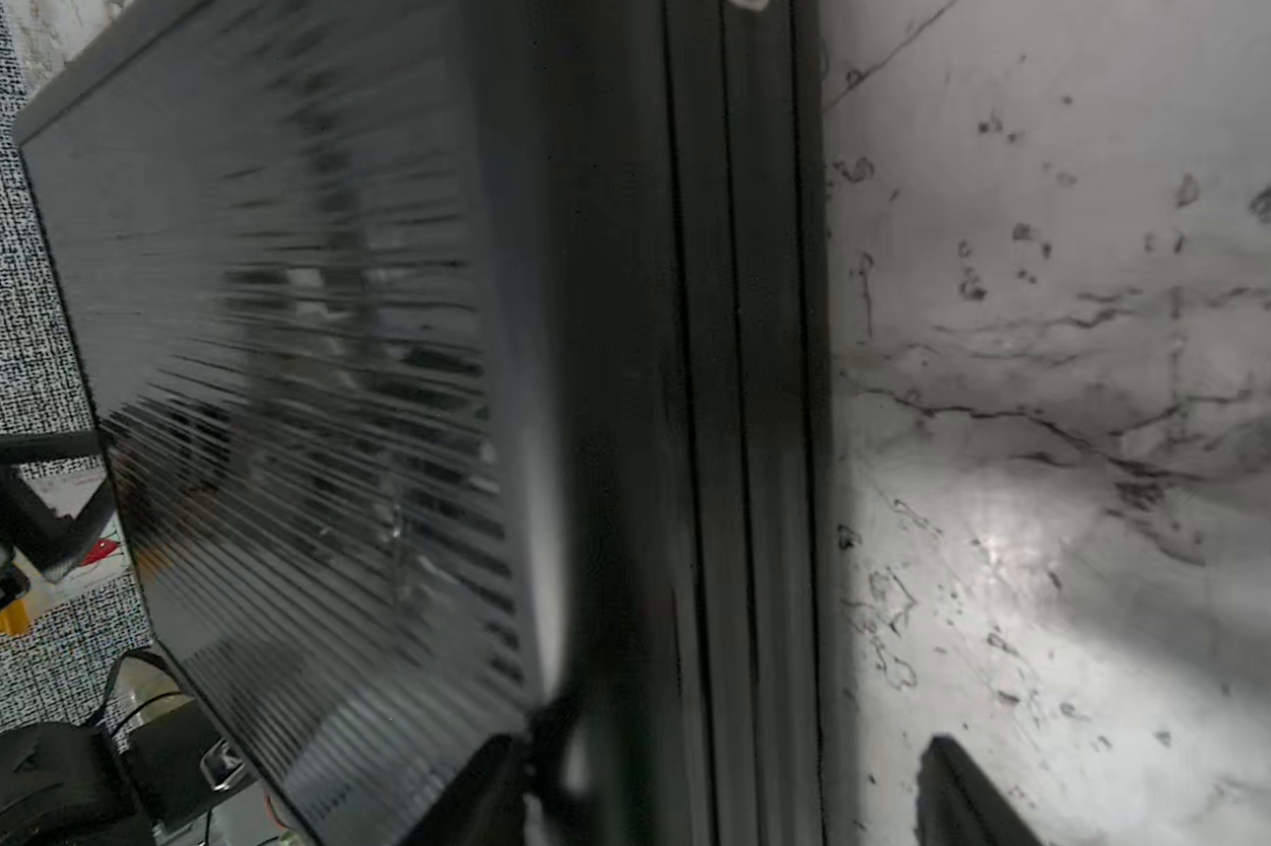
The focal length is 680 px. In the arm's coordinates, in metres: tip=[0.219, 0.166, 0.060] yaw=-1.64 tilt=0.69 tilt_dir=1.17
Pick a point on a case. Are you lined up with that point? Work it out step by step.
Case: pixel (364, 332)
Spot straight below the gripper: (895, 624)
Offset right in the image ≈ -0.060 m
Offset up in the image ≈ 0.056 m
Image right, in the arm's axes = (cos(yaw), sin(yaw)) = (cos(-1.64), sin(-1.64)) = (-0.069, -0.998)
Image up, in the arm's axes = (-sin(yaw), cos(yaw)) = (0.998, -0.069)
Move = offset right × image right + offset up × image up = -0.060 × (-0.069, -0.998) + 0.056 × (0.998, -0.069) = (0.060, 0.056) m
New position = tip + move = (0.219, 0.166) + (0.060, 0.056) = (0.279, 0.222) m
Length of the move = √(0.060² + 0.056²) = 0.082 m
Lined up (within 0.02 m)? 0.082 ≥ 0.02, so no
